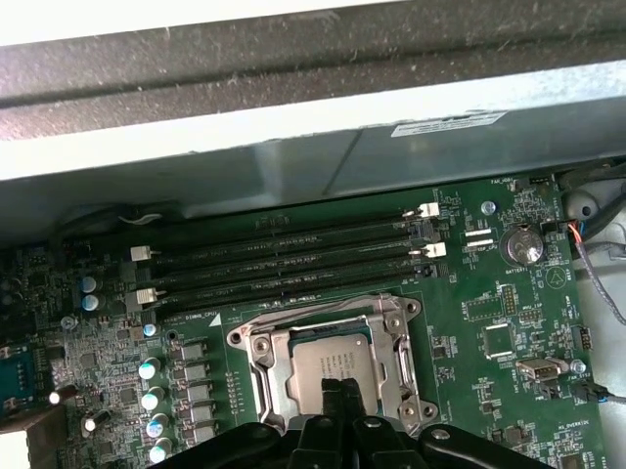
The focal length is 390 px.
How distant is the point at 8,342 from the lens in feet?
0.619

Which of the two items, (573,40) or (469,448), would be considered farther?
(469,448)

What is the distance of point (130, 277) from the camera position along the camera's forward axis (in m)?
0.198

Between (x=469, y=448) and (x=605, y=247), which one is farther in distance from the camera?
(x=605, y=247)

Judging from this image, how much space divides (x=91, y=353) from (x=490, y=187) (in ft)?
0.753

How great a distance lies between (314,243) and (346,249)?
0.68 inches

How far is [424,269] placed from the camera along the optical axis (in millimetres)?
204

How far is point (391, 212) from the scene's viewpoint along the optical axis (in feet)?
0.683

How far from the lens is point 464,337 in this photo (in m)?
0.209

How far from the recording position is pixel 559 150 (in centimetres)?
17.1

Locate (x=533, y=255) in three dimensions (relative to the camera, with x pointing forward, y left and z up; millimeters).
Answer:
(208, -119, -9)

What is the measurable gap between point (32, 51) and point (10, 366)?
19.3cm

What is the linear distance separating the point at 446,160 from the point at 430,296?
8.4cm

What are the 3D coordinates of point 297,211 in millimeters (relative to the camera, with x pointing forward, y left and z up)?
(205, 8, 15)

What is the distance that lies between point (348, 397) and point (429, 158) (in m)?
0.090

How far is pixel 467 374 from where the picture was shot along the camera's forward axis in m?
0.208

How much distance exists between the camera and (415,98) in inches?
2.31

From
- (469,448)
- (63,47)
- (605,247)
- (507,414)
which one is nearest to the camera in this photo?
(63,47)

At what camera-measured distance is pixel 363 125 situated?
0.058 m

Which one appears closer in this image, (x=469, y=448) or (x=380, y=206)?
(x=469, y=448)

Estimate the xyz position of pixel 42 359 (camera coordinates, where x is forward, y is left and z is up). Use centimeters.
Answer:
(19.3, 13.7, -6.1)

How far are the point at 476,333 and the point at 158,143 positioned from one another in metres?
0.201

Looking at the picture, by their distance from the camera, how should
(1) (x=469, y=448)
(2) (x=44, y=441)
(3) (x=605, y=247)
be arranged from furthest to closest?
(3) (x=605, y=247)
(2) (x=44, y=441)
(1) (x=469, y=448)
